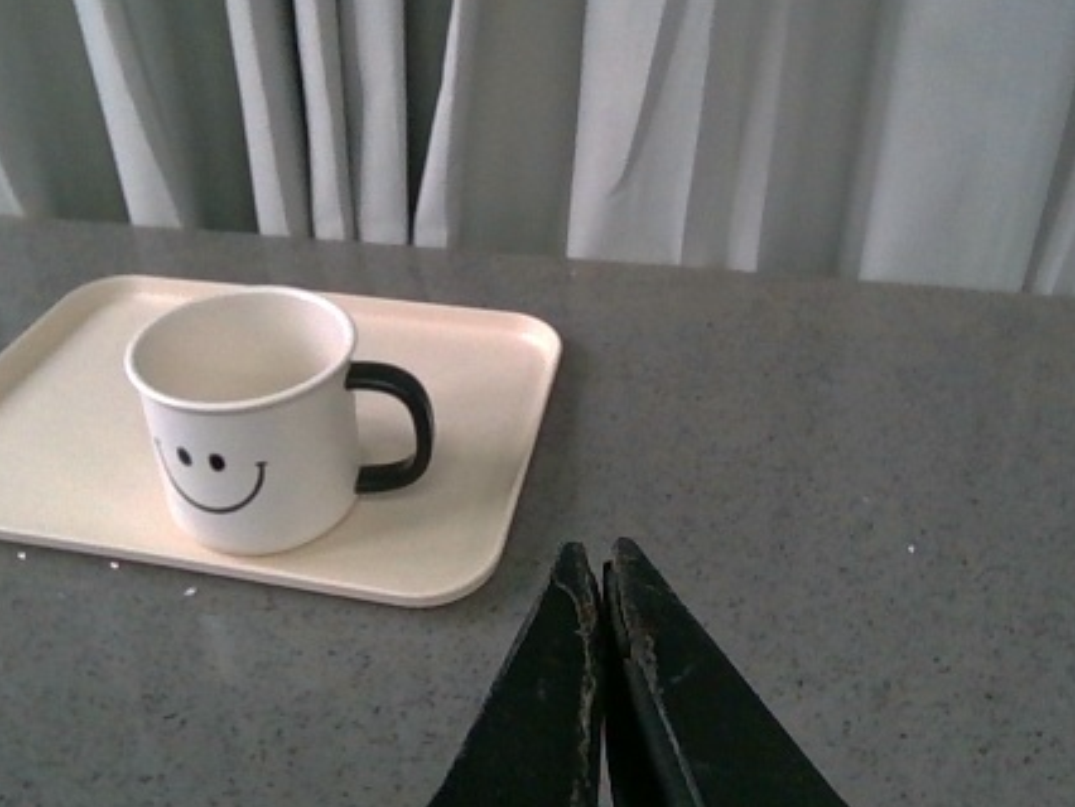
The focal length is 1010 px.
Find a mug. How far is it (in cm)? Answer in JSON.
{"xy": [246, 377], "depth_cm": 47.9}
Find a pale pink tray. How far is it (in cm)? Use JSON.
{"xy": [31, 457], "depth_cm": 50.2}
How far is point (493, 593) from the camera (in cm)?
42.3
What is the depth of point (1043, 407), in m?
0.53
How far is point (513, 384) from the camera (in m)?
0.56
